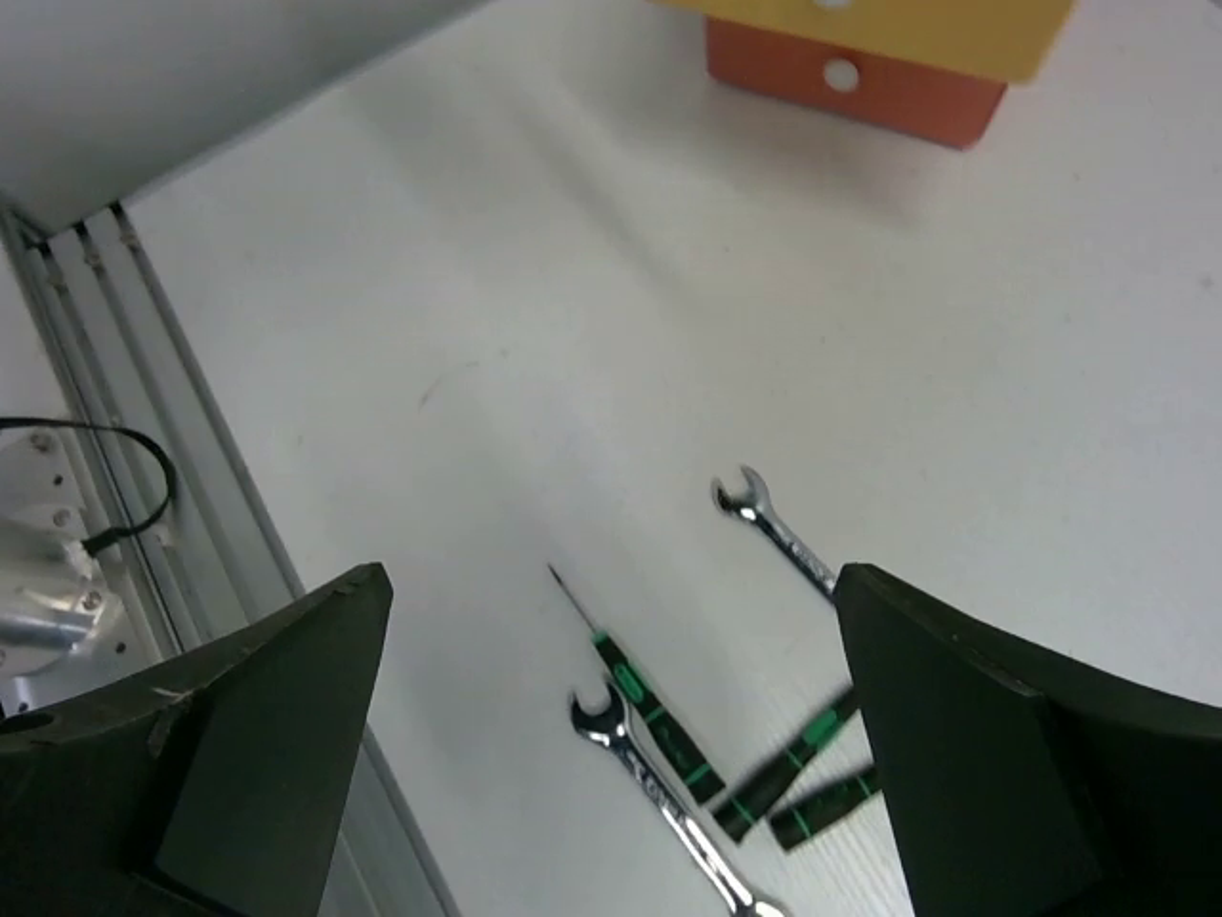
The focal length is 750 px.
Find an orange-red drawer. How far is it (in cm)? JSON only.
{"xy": [944, 106], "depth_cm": 45.1}
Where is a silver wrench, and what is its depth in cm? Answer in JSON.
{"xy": [604, 726], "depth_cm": 38.4}
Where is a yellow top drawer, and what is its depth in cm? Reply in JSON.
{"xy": [995, 39], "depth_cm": 30.0}
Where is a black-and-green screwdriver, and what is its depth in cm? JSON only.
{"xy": [676, 746], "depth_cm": 37.7}
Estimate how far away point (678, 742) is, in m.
0.377
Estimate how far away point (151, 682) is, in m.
0.088
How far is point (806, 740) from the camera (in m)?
0.369
